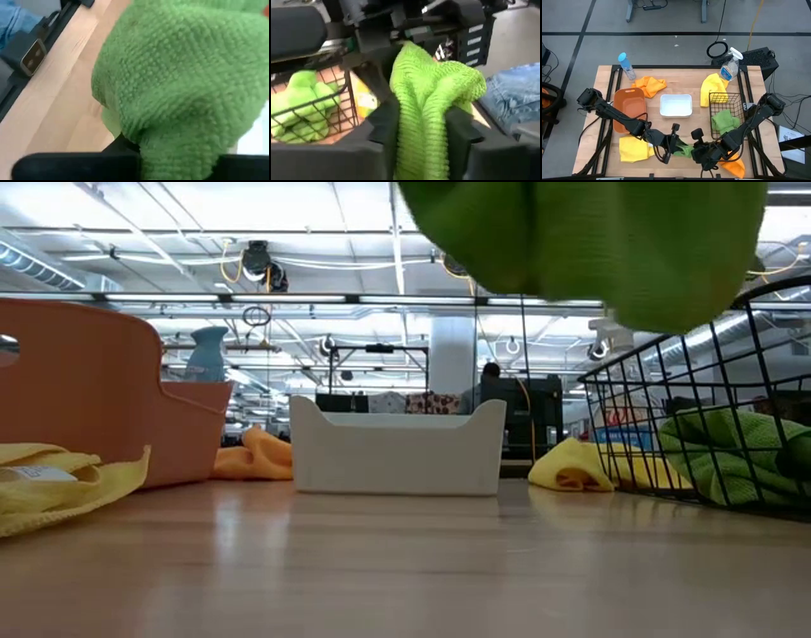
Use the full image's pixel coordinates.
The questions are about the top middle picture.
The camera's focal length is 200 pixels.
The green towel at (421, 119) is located 0.02 metres from the end effector's fingertips.
